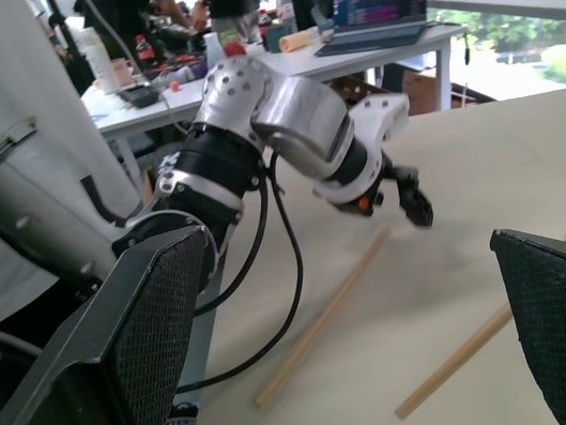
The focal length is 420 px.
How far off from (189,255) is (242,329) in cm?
30.0

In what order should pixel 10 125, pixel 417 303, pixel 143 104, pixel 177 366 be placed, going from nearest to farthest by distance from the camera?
pixel 177 366
pixel 10 125
pixel 417 303
pixel 143 104

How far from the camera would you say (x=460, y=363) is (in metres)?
0.302

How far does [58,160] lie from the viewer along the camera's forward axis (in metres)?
0.284

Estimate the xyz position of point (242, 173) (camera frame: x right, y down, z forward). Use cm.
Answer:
(-3.1, -2.9, 31.6)

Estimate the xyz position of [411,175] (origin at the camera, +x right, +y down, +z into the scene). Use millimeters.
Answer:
(120, -35, 396)

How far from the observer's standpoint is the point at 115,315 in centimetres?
6.3

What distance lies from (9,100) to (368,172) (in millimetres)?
272

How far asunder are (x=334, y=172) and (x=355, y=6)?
1262mm

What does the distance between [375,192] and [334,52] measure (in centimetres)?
103.1

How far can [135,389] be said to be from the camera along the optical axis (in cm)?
6.4

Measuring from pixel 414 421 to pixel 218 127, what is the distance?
0.794ft

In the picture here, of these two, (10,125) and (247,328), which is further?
(247,328)

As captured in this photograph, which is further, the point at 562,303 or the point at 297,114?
the point at 297,114

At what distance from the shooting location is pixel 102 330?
61mm

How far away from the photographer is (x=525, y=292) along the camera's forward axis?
0.087 metres

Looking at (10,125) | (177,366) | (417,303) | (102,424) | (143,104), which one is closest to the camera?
(102,424)

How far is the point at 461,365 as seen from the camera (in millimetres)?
301

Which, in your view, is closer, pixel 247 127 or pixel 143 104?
pixel 247 127

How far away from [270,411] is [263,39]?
1439 mm

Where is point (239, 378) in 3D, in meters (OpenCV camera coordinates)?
(-0.035, 0.131, 0.332)

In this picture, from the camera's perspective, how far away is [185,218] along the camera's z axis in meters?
0.288

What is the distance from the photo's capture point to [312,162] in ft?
1.073
